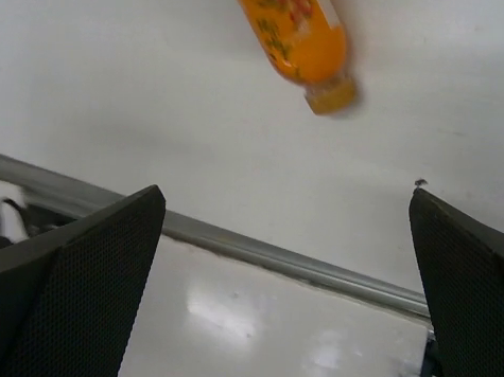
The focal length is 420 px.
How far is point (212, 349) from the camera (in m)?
0.531
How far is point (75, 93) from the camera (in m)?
0.518
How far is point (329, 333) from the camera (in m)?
0.439
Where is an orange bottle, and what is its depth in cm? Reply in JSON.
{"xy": [289, 11], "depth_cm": 29.6}
